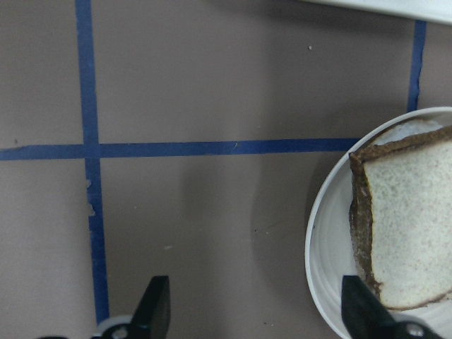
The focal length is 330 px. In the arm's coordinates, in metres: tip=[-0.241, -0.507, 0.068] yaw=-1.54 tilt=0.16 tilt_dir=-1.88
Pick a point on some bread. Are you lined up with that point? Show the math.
Bread: at (400, 208)
Spot straight below the gripper: (226, 226)
Error right in the image ~ 0.107 m
Error up in the image ~ 0.023 m
Image right, in the arm's axes = (cos(yaw), sin(yaw)) = (cos(-1.54), sin(-1.54)) = (0.031, -1.000)
Image up, in the arm's axes = (-sin(yaw), cos(yaw)) = (1.000, 0.031)
Move = error right * image right + error up * image up = 0.107 * (0.031, -1.000) + 0.023 * (1.000, 0.031) = (0.026, -0.106) m
Goal = tip + move = (-0.241, -0.507) + (0.026, -0.106) = (-0.215, -0.613) m
Distance to move = sqrt(0.026**2 + (-0.106)**2) = 0.109 m
Lined up (within 0.02 m)? 0.109 >= 0.02, so no
